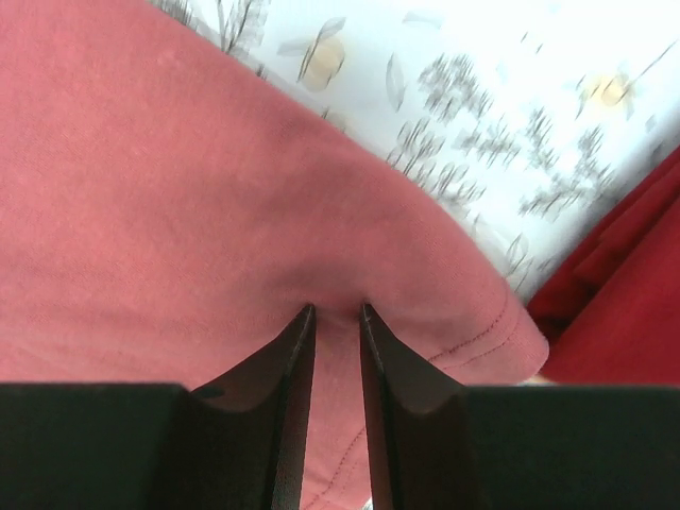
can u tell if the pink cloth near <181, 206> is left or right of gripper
Left
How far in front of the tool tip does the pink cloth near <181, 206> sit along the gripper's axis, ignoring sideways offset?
1.6 cm
